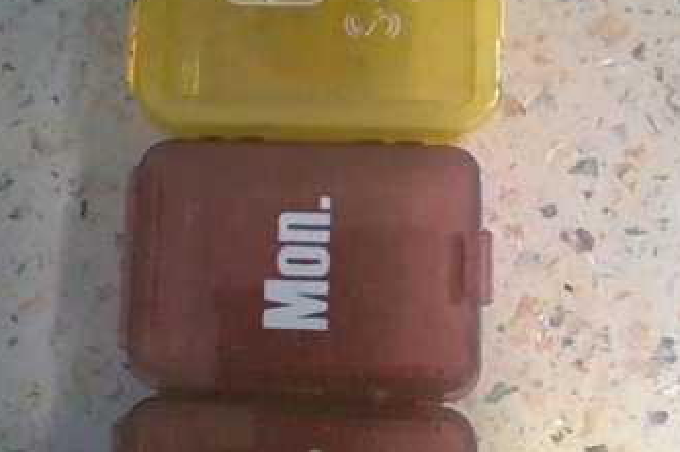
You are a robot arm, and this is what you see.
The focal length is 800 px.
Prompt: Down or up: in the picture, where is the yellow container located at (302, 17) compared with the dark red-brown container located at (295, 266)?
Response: Up

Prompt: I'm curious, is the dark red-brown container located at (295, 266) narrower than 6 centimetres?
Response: Yes

